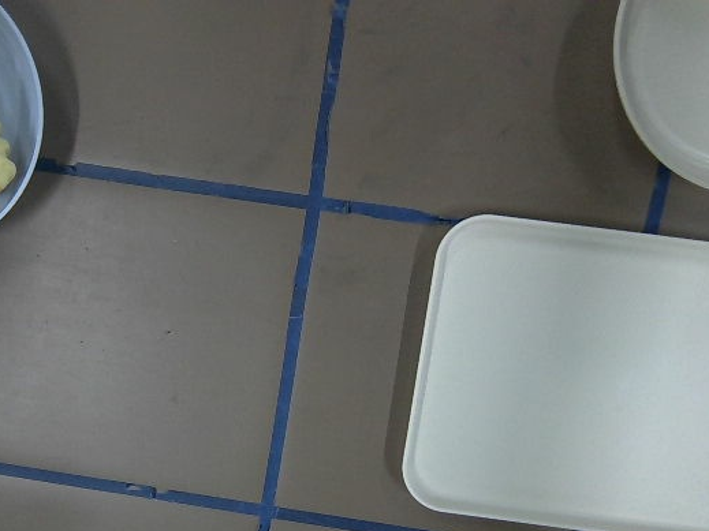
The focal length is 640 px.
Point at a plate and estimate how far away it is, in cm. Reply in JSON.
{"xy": [564, 408], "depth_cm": 46.3}
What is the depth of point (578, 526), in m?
0.473
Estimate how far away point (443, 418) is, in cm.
47.0
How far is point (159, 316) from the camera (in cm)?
47.3
